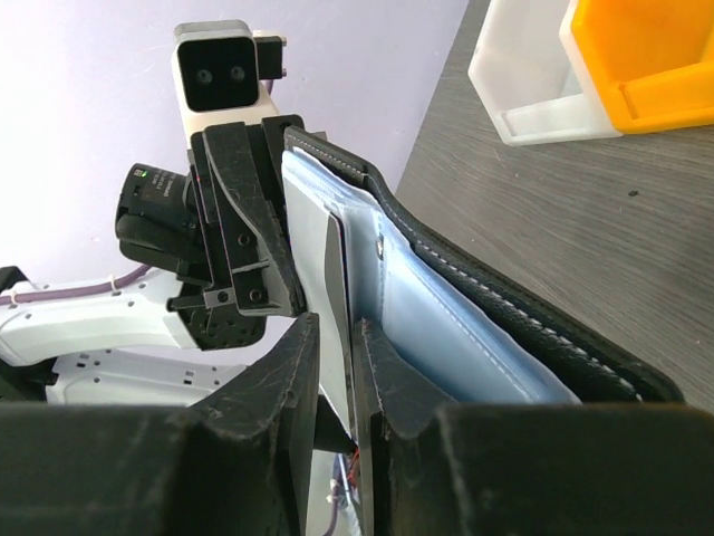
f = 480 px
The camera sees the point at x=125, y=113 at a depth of 66.9 centimetres.
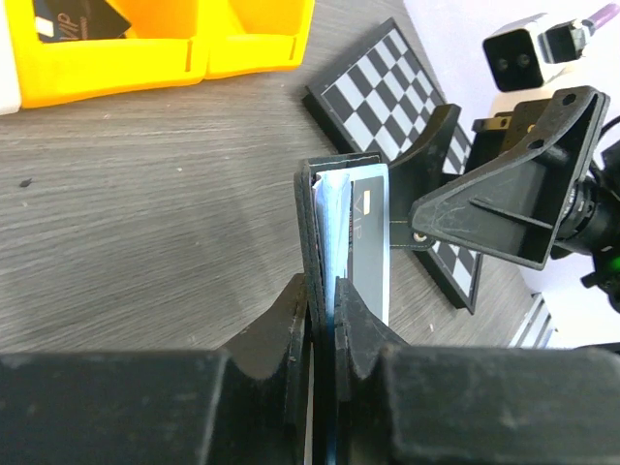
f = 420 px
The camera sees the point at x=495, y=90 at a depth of 69.6 centimetres.
